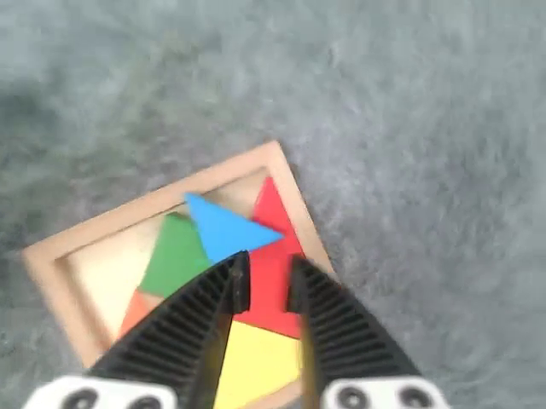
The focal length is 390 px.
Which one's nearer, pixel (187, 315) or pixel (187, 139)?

Going with pixel (187, 315).

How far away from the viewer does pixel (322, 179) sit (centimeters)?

Its depth is about 19.6 cm.

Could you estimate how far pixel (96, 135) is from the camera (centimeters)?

Estimated at 17.8 cm.

